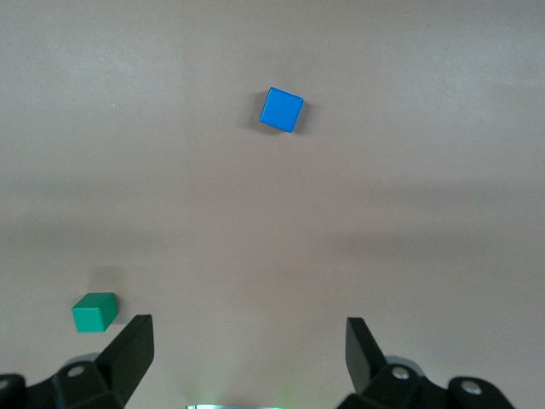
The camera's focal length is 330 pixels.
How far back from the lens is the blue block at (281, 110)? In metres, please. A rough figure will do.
0.46 metres

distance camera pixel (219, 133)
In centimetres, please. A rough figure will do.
52 centimetres

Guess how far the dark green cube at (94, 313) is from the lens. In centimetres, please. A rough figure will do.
56 centimetres

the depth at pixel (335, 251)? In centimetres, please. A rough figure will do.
57 centimetres

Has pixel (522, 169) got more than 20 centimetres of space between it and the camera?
Yes

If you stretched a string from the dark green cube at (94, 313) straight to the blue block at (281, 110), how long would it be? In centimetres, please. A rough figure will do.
46 centimetres

